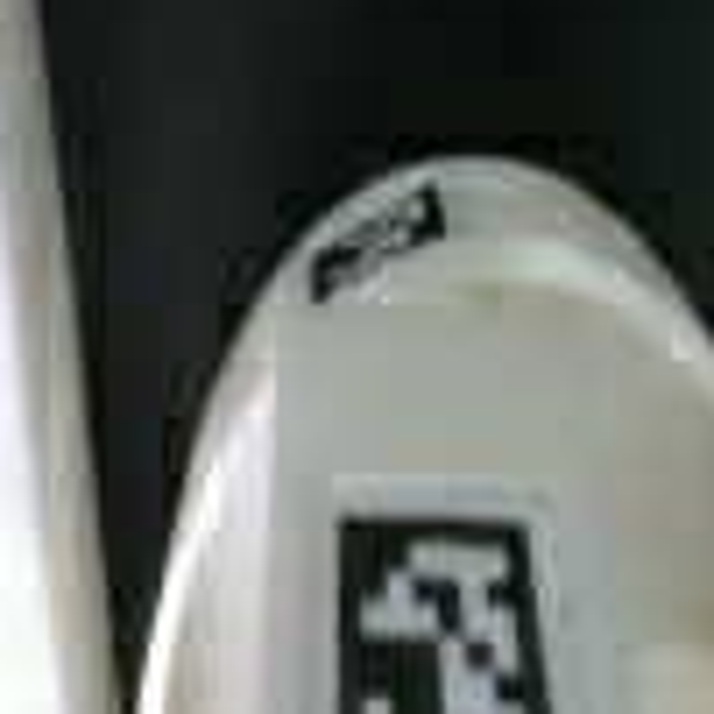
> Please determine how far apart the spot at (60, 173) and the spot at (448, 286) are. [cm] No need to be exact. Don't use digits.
seven centimetres
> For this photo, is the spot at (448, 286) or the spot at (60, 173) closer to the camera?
the spot at (448, 286)
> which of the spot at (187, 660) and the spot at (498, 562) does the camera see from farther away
the spot at (187, 660)
